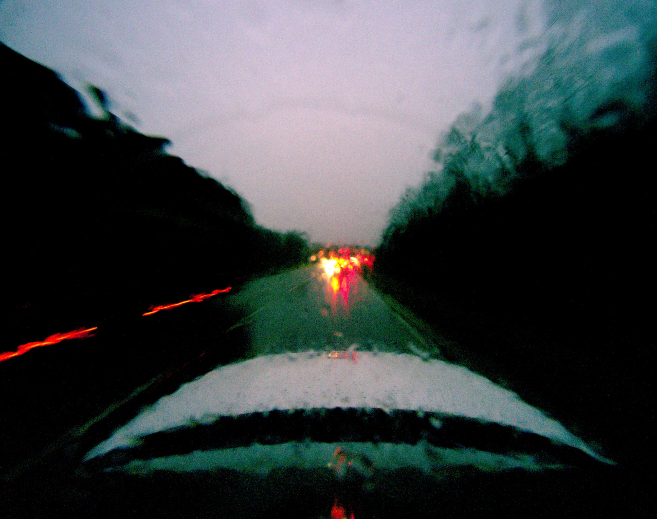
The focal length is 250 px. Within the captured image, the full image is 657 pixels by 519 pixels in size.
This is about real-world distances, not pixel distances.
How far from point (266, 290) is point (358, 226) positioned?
24014mm

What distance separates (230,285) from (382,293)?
6296 millimetres

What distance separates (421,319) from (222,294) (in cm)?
554

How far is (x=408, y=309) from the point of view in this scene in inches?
302

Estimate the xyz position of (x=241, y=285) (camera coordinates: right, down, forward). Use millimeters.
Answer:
(-3017, 902, 8075)

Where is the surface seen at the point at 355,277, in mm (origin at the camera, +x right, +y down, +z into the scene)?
(3129, 2698, 34281)

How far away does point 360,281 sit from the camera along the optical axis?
34.3 m

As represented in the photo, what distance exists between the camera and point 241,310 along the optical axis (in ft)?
23.2

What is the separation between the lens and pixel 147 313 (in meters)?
4.14

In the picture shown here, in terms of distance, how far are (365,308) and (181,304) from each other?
1191 inches

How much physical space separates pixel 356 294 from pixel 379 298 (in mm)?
24801

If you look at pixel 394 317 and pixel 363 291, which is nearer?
pixel 394 317

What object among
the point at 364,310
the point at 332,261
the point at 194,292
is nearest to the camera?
the point at 194,292

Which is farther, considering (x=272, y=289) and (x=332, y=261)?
(x=332, y=261)

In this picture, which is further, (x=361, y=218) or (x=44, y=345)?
(x=361, y=218)

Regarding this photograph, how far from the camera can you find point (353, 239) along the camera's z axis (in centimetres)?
3422

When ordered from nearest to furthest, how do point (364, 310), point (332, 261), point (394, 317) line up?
point (394, 317)
point (364, 310)
point (332, 261)

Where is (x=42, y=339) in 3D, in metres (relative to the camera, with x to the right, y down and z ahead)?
(-3.17, 0.88, 2.69)

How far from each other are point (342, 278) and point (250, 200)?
18.5 metres

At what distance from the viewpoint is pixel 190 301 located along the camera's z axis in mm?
5418

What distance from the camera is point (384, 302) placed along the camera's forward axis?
29.1 feet

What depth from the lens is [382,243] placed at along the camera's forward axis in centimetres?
3374

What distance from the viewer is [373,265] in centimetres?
3397
